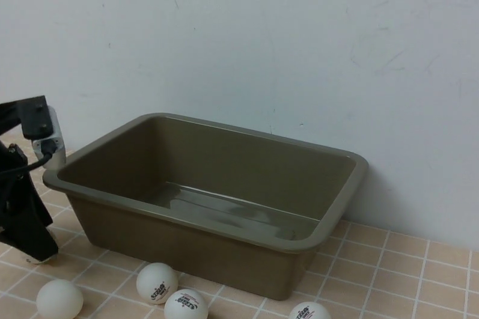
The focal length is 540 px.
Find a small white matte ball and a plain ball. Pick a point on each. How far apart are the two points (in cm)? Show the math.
Small white matte ball: pixel (158, 278), depth ≈ 52.0 cm
Plain ball: pixel (59, 296), depth ≈ 49.4 cm
Offset in the image plane ≈ 8.5 cm
Depth offset = 52.0 - 49.4 = 2.6 cm
Straight-line distance = sqrt(offset in the image plane^2 + depth offset^2) = sqrt(8.5^2 + 2.6^2) = 8.9 cm
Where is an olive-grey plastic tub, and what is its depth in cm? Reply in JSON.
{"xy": [214, 199], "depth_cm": 71.8}
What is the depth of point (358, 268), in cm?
60.8
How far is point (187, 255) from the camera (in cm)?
55.3
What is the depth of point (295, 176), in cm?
67.5
